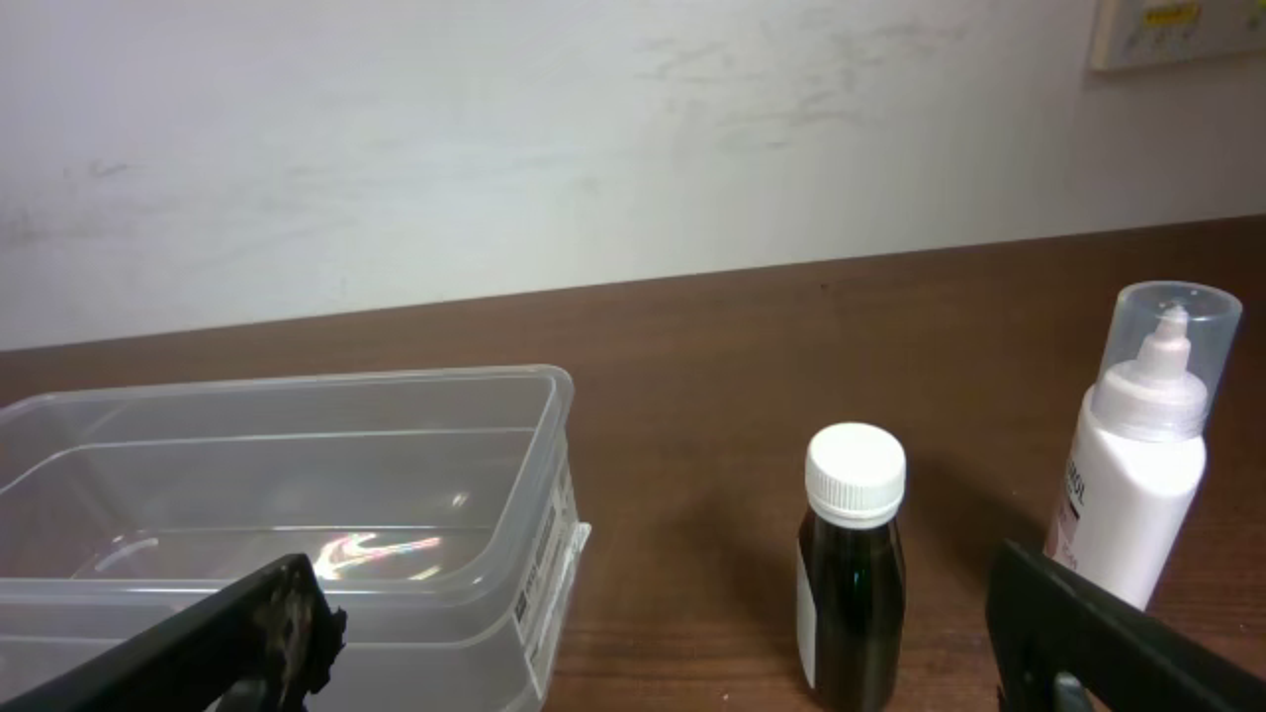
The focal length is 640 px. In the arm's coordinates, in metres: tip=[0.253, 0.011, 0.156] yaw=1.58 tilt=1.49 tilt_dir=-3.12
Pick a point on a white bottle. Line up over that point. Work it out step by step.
White bottle: at (1136, 461)
Going straight down, the gripper lands: below the image
Offset right in the image: about 0.155 m
Offset up in the image: about 0.098 m
Image right, in the arm's axes = (cos(yaw), sin(yaw)) = (cos(1.58), sin(1.58)) = (-0.009, 1.000)
Image up, in the arm's axes = (-sin(yaw), cos(yaw)) = (-1.000, -0.009)
Move = offset right * image right + offset up * image up = 0.155 * (-0.009, 1.000) + 0.098 * (-1.000, -0.009) = (-0.099, 0.154) m
New position = tip + move = (0.253, 0.011) + (-0.099, 0.154) = (0.154, 0.165) m
Length of the move = sqrt((-0.099)^2 + 0.154^2) = 0.183 m
Lined up before moving (within 0.02 m)? 0.183 >= 0.02, so no
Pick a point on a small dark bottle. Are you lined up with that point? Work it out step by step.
Small dark bottle: at (851, 570)
Going straight down, the gripper lands: below the image
Offset right in the image: about 0.060 m
Offset up in the image: about 0.079 m
Image right, in the arm's axes = (cos(yaw), sin(yaw)) = (cos(1.58), sin(1.58)) = (-0.009, 1.000)
Image up, in the arm's axes = (-sin(yaw), cos(yaw)) = (-1.000, -0.009)
Move = offset right * image right + offset up * image up = 0.060 * (-0.009, 1.000) + 0.079 * (-1.000, -0.009) = (-0.080, 0.059) m
New position = tip + move = (0.253, 0.011) + (-0.080, 0.059) = (0.173, 0.070) m
Length of the move = sqrt((-0.080)^2 + 0.059^2) = 0.099 m
Lined up (within 0.02 m)? 0.099 >= 0.02, so no
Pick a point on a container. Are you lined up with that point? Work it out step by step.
Container: at (388, 473)
Going straight down, the gripper lands: below the image
Offset right in the image: about -0.148 m
Offset up in the image: about 0.202 m
Image right, in the arm's axes = (cos(yaw), sin(yaw)) = (cos(1.58), sin(1.58)) = (-0.009, 1.000)
Image up, in the arm's axes = (-sin(yaw), cos(yaw)) = (-1.000, -0.009)
Move = offset right * image right + offset up * image up = -0.148 * (-0.009, 1.000) + 0.202 * (-1.000, -0.009) = (-0.201, -0.150) m
New position = tip + move = (0.253, 0.011) + (-0.201, -0.150) = (0.052, -0.139) m
Length of the move = sqrt((-0.201)^2 + (-0.150)^2) = 0.251 m
Lined up (within 0.02 m)? 0.251 >= 0.02, so no
